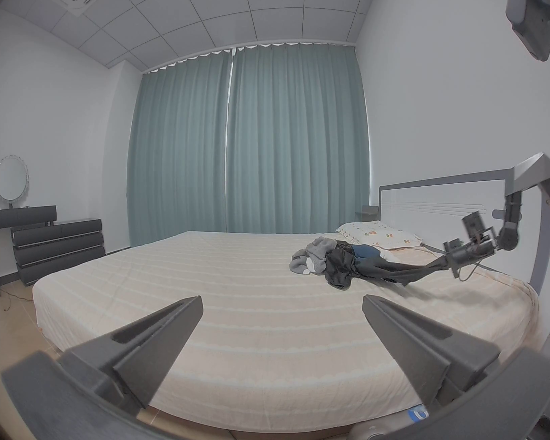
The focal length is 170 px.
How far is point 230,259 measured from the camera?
0.917 meters

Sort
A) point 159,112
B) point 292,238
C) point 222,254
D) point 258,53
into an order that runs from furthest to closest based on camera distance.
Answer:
point 159,112, point 258,53, point 292,238, point 222,254

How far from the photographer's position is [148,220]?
7.059ft

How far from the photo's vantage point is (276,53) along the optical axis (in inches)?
68.58

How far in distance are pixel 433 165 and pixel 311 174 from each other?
1244 millimetres

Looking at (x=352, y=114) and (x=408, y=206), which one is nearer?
(x=408, y=206)

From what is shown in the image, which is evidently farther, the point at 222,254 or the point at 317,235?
the point at 317,235

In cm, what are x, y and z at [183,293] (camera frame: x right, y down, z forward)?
(-31.5, 25.5, 53.7)

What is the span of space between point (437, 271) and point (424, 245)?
408 millimetres

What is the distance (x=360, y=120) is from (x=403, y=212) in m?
1.282

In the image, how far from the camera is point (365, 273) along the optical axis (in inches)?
24.40

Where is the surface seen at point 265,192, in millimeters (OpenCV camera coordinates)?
(-108, -308, 1965)

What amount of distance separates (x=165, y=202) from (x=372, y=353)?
8.218 ft

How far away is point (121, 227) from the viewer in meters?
2.078

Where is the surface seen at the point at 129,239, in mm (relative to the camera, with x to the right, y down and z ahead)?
(-2252, 320, 2224)

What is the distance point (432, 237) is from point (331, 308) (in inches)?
35.15

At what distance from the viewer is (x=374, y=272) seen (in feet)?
1.902

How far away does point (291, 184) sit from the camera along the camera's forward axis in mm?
1926

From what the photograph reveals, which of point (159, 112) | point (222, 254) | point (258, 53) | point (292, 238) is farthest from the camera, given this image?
point (159, 112)

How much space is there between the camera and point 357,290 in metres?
0.552

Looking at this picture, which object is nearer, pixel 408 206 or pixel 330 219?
pixel 408 206

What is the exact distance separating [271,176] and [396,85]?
5.046ft

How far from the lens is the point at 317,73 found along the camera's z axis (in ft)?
5.699
